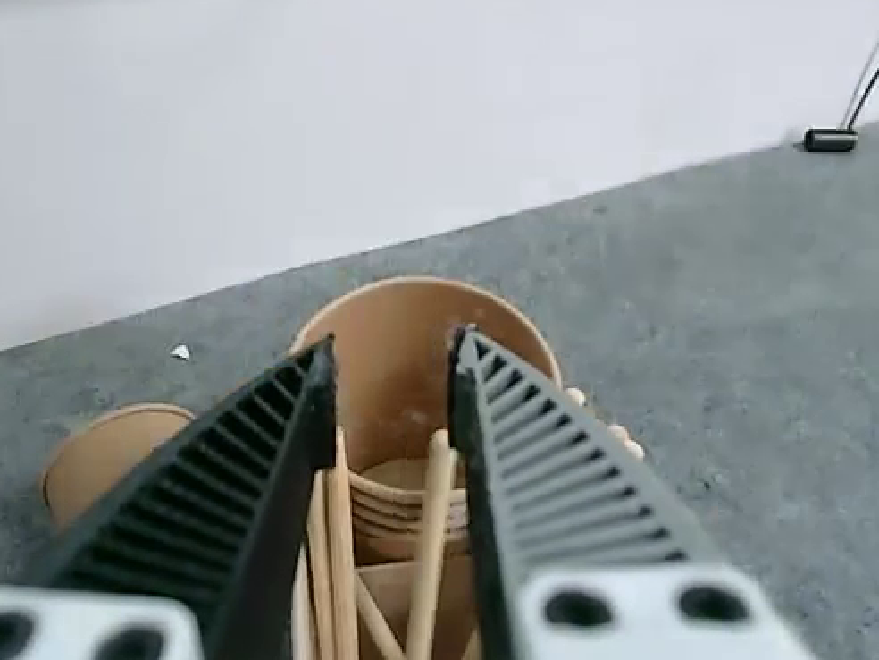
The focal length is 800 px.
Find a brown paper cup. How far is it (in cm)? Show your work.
Pixel: (95, 456)
Endpoints: (45, 500), (159, 404)
Size in pixels = sqrt((159 - 45)**2 + (500 - 404)**2) = 149 px
Real size ~ 6.2 cm
Distance = focal length * real size / size in pixels = 800 * 6.2 / 149 = 33.3 cm
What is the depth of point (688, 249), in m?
0.545
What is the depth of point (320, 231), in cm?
52.2
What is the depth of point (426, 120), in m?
0.507
